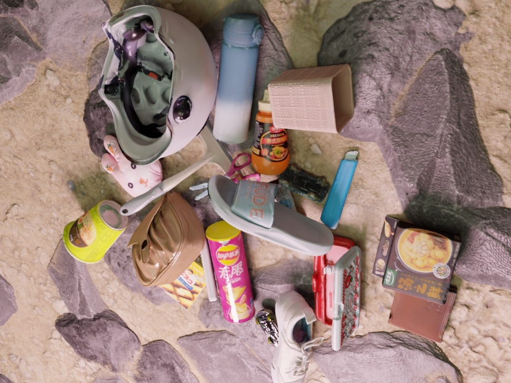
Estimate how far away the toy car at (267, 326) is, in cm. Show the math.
Opposite edges: (257, 312), (277, 343)
True size across the line of sight ≈ 8.0 cm
Apparent size = sqrt((277 - 257)^2 + (343 - 312)^2) = 37 px
Focal length ≈ 570 px
Distance from the camera = focal length * true size / apparent size = 570 * 8.0 / 37 = 123.2 cm
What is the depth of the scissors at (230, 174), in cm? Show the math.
Opposite edges: (195, 197), (260, 177)
True size across the line of sight ≈ 12.5 cm
Apparent size = sqrt((260 - 195)^2 + (197 - 177)^2) = 68 px
Distance from the camera = focal length * true size / apparent size = 570 * 12.5 / 68 = 104.8 cm
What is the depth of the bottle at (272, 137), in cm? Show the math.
Opposite edges: (267, 89), (266, 174)
True size across the line of sight ≈ 14.6 cm
Apparent size = sqrt((267 - 266)^2 + (174 - 89)^2) = 85 px
Distance from the camera = focal length * true size / apparent size = 570 * 14.6 / 85 = 97.9 cm
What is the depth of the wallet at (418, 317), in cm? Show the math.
Opposite edges: (394, 296), (450, 315)
True size across the line of sight ≈ 10.5 cm
Apparent size = sqrt((450 - 394)^2 + (315 - 296)^2) = 59 px
Distance from the camera = focal length * true size / apparent size = 570 * 10.5 / 59 = 101.4 cm
